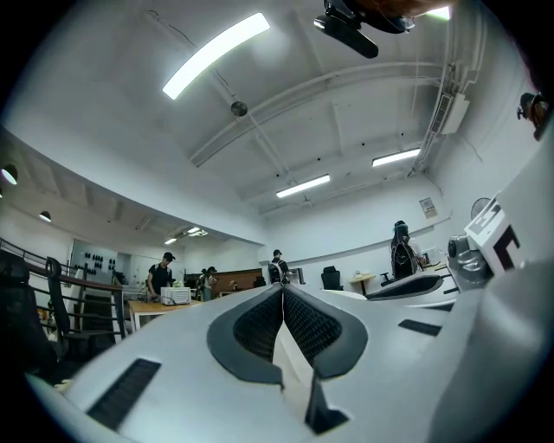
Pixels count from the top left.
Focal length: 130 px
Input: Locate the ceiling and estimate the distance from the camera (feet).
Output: (346,113), 5.6 feet
